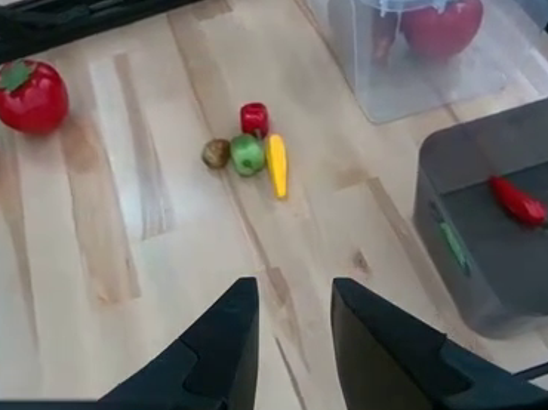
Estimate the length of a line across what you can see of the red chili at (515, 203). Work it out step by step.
Real size ≈ 5.2 cm
Endpoints: (489, 185), (547, 224)
Size in pixels = √((547 − 489)² + (224 − 185)²) = 70 px
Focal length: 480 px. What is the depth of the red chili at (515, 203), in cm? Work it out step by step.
Depth = focal length × real size ÷ size in pixels = 480 × 5.2 ÷ 70 = 35.7 cm
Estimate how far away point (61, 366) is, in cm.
36.4
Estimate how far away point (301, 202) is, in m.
0.41
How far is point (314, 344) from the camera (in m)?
0.35
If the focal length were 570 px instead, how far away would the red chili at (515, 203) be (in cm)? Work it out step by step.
Depth = focal length × real size ÷ size in pixels = 570 × 5.2 ÷ 70 = 42.3 cm
